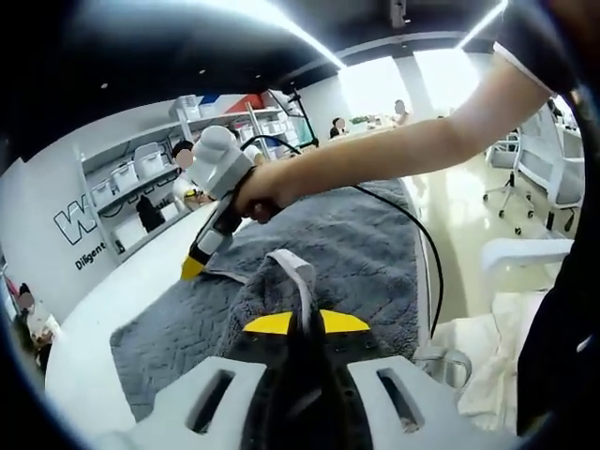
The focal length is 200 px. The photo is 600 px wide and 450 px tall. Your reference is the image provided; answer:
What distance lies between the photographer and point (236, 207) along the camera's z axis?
8.86 inches

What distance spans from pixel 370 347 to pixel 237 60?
12.766ft

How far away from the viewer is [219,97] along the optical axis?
324.3 centimetres

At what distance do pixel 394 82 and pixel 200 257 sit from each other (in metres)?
5.174

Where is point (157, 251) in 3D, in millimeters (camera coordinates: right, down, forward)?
(-533, 101, 576)

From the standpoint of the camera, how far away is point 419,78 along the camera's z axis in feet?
9.947

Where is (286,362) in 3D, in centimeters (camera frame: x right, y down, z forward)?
(-0.7, 5.4, 6.3)

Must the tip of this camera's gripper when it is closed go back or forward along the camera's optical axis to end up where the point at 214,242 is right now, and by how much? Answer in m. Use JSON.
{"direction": "forward", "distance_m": 0.099}

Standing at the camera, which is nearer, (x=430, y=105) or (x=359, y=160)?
(x=359, y=160)

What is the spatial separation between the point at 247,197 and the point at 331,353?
0.189m

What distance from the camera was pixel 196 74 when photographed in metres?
2.153

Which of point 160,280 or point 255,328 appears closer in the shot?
point 255,328

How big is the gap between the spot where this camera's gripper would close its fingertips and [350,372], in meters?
0.074

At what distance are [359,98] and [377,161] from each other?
199.13 inches

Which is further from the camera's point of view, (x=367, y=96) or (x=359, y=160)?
(x=367, y=96)

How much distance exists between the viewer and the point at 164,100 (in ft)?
7.185

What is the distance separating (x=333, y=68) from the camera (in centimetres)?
385.0

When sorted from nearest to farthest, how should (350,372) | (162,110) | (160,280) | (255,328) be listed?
(350,372)
(255,328)
(160,280)
(162,110)

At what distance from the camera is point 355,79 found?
3.812 metres

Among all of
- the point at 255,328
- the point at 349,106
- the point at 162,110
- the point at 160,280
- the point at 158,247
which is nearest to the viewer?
the point at 255,328

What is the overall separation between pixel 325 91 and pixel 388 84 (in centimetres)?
164.9

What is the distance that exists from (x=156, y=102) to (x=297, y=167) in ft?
11.696

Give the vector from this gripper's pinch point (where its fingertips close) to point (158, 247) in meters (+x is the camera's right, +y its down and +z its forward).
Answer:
(-0.578, 0.042, 0.511)

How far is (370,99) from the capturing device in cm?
392.1

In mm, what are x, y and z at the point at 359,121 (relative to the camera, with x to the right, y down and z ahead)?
(1011, -1855, 3132)

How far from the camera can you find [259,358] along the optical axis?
0.063 metres

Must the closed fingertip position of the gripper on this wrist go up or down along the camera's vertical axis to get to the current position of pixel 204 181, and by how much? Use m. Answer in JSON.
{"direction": "up", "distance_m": 0.104}
